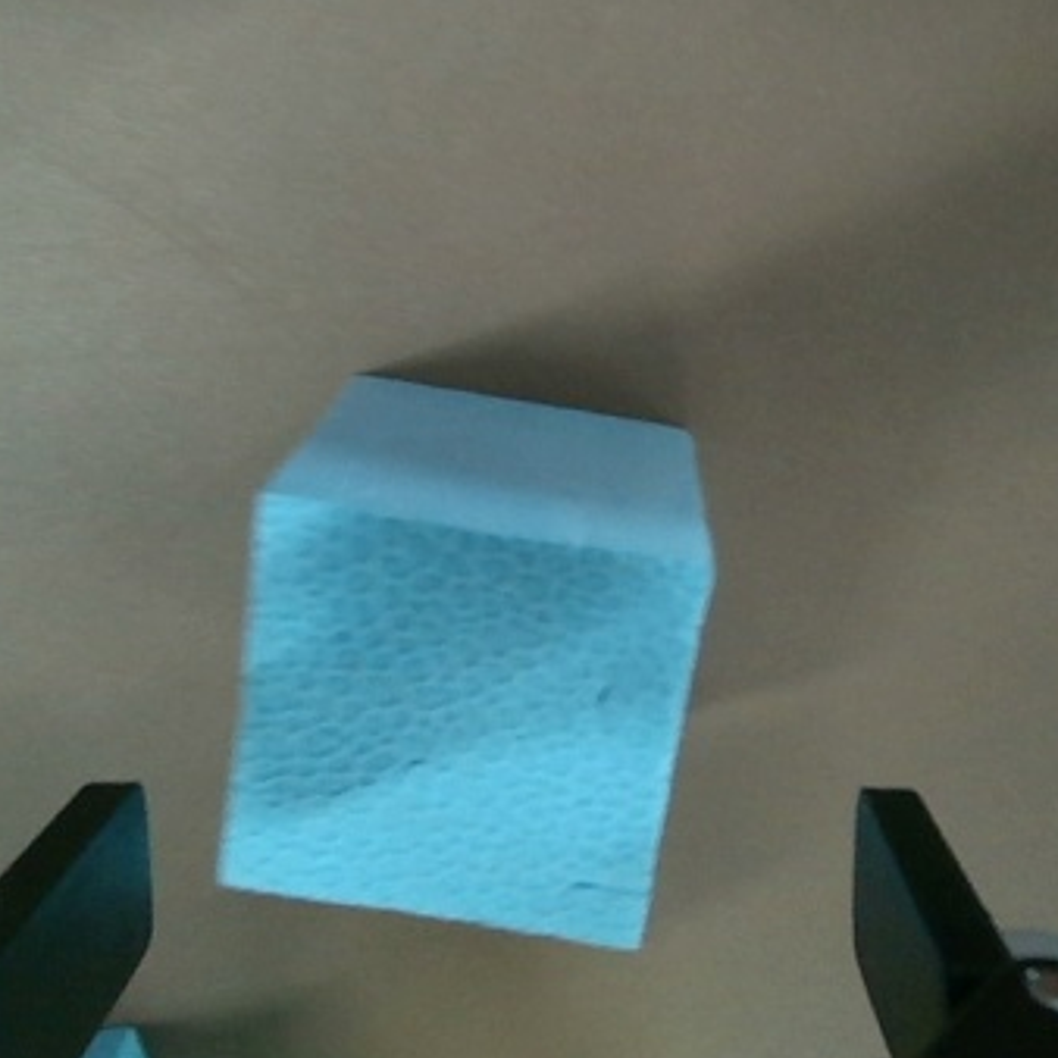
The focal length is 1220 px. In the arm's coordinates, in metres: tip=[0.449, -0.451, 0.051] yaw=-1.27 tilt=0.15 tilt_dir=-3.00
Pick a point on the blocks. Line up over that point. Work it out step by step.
Blocks: at (471, 683)
Spot straight below the gripper: (500, 857)
Offset right in the image ≈ -0.002 m
Offset up in the image ≈ 0.026 m
Image right, in the arm's axes = (cos(yaw), sin(yaw)) = (cos(-1.27), sin(-1.27)) = (0.296, -0.955)
Image up, in the arm's axes = (-sin(yaw), cos(yaw)) = (0.955, 0.296)
Move = offset right × image right + offset up × image up = -0.002 × (0.296, -0.955) + 0.026 × (0.955, 0.296) = (0.024, 0.010) m
New position = tip + move = (0.449, -0.451) + (0.024, 0.010) = (0.473, -0.441) m
Length of the move = √(0.024² + 0.010²) = 0.026 m
Lined up before the move (within 0.02 m)? 0.026 ≥ 0.02, so no
